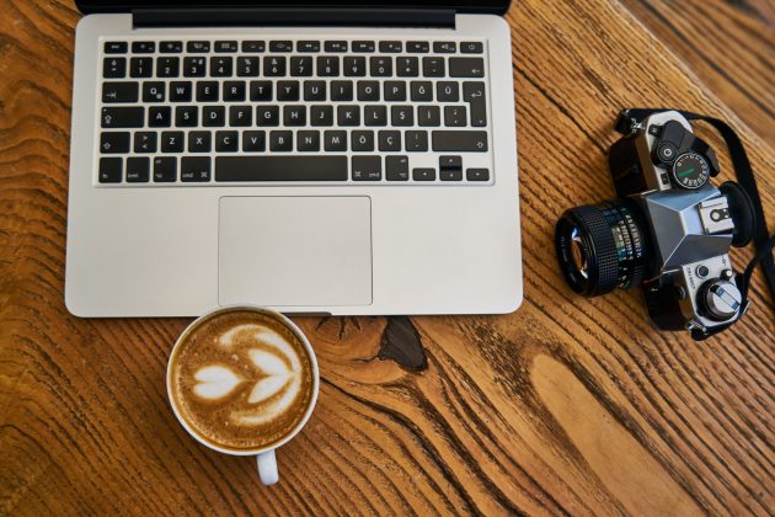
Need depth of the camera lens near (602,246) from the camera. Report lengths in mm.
about 583 mm
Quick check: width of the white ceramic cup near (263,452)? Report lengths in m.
about 0.092 m
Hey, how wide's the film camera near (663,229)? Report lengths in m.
about 0.146 m
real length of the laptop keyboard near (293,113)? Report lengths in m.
about 0.263 m
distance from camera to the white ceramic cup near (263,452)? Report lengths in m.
about 0.559 m
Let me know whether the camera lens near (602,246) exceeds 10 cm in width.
nope
